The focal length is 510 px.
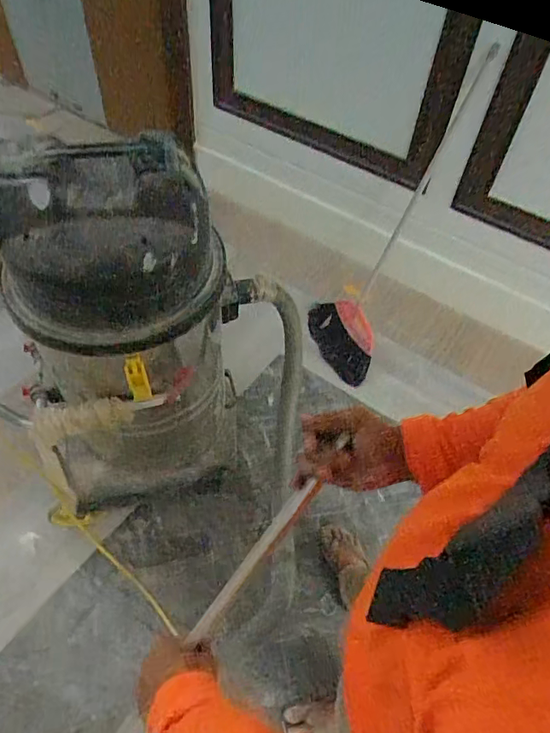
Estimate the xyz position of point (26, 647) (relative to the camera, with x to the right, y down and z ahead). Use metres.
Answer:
(-0.634, 0.715, 1.302)

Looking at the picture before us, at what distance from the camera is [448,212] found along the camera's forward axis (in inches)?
68.91

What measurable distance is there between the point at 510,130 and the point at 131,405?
137.9 centimetres

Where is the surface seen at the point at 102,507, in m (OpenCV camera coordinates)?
(-0.477, 0.390, 1.408)

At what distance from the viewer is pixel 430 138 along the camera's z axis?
62.76 inches

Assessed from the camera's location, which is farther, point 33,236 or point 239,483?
point 239,483

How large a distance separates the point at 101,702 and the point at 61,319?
0.911m

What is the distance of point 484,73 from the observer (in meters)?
1.447

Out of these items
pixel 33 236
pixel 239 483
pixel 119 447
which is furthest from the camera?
pixel 239 483

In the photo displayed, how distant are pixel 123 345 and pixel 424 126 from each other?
46.52 inches

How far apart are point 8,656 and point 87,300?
0.974m

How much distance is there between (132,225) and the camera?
0.850m

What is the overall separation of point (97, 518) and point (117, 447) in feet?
0.753

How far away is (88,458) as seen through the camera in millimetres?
1326

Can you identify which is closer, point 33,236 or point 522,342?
point 33,236

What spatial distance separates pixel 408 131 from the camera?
165.2cm

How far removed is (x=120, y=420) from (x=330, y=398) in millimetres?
893

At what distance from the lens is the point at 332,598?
1408 mm

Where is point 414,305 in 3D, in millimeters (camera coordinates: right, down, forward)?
(518, -227, 1896)

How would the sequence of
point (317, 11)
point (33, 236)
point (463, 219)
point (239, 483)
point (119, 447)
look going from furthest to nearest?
point (463, 219), point (239, 483), point (119, 447), point (33, 236), point (317, 11)

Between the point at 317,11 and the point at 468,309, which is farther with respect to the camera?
the point at 468,309

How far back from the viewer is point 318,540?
1441 millimetres

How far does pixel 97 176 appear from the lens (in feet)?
2.945
